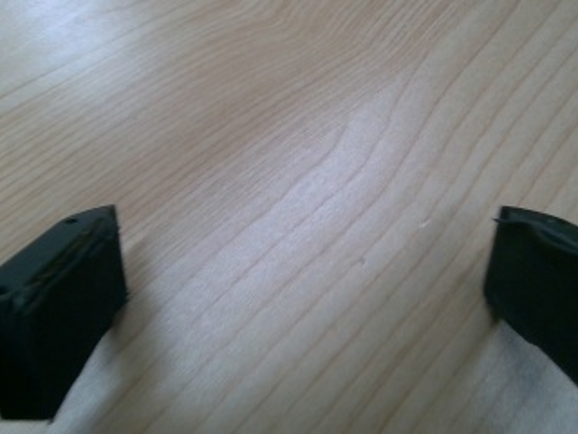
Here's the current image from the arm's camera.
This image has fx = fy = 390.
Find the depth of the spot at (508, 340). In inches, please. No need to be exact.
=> 4 inches.
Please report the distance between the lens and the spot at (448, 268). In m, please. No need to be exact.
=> 0.10 metres.
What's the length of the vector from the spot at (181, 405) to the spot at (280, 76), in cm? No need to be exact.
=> 10 centimetres.
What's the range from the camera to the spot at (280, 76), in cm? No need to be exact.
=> 12 centimetres.
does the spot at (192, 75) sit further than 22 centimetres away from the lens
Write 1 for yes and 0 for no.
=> 0
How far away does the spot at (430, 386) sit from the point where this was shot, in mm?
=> 90 millimetres.
